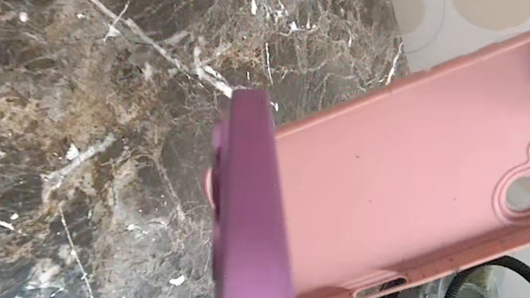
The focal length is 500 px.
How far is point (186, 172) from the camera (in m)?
0.278
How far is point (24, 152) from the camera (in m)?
0.208
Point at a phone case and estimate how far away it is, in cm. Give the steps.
Pixel: (461, 166)
Opposite edges: (409, 77), (477, 263)
Size in pixels = sqrt((477 - 409)^2 + (263 - 77)^2) = 198 px
Real size ≈ 7.7 cm
Distance from the camera = focal length * real size / size in pixels = 500 * 7.7 / 198 = 19.4 cm
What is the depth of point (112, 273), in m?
0.234
